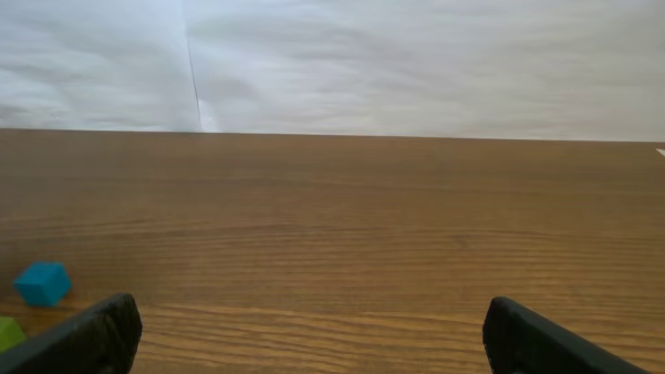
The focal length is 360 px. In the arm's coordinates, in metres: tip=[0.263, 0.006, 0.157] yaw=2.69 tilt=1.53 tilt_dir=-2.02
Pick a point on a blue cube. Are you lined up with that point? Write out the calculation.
Blue cube: at (43, 283)
Going straight down, the gripper lands: below the picture
Offset right in the picture ≈ -0.231 m
Offset up in the picture ≈ 0.153 m
Picture right, in the arm's axes = (cos(yaw), sin(yaw)) = (cos(2.69), sin(2.69)) = (-0.900, 0.436)
Picture up, in the arm's axes = (-sin(yaw), cos(yaw)) = (-0.436, -0.900)
Move = offset right * picture right + offset up * picture up = -0.231 * (-0.900, 0.436) + 0.153 * (-0.436, -0.900) = (0.141, -0.238) m
Target = tip + move = (0.263, 0.006) + (0.141, -0.238) = (0.404, -0.232) m
Length of the move = sqrt(0.141^2 + (-0.238)^2) = 0.277 m
Lined up (within 0.02 m)? 0.277 >= 0.02, so no
